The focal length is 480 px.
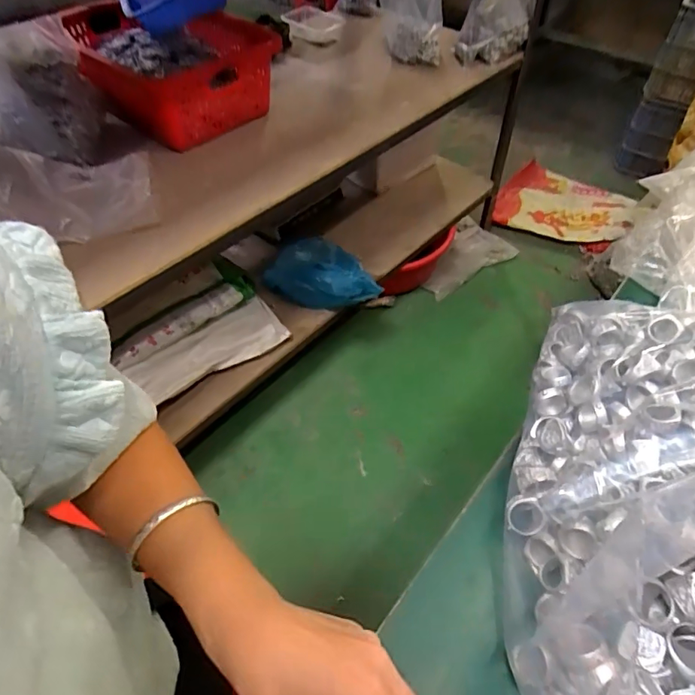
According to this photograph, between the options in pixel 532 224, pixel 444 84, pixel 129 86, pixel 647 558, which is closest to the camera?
pixel 647 558

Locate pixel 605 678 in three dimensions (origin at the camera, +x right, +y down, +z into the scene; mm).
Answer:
(142, 181, 265)

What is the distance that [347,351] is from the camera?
1.324 metres

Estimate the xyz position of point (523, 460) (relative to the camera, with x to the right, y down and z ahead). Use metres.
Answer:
(0.133, 0.086, 0.366)

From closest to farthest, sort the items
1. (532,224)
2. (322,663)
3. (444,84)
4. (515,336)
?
(322,663) < (444,84) < (515,336) < (532,224)

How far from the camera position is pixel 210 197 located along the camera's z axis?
2.750ft

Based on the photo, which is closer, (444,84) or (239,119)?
(239,119)

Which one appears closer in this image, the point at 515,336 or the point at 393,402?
the point at 393,402

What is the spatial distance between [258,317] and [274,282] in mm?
116

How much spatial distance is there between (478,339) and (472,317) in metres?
0.093

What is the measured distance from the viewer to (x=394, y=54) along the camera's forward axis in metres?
1.131

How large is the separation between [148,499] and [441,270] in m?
1.279

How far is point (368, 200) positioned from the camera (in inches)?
53.90

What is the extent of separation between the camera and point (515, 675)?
0.301 metres

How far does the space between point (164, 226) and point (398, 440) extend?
0.696m

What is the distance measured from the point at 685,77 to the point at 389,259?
1.125m

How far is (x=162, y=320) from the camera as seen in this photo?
40.31 inches

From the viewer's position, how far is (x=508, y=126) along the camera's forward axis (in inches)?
50.07

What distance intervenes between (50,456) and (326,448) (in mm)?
976

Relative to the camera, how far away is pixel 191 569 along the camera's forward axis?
286mm

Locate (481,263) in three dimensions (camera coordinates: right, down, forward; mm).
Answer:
(423, -264, 1524)

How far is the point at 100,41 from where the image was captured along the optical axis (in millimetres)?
1087

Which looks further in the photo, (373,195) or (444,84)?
(373,195)
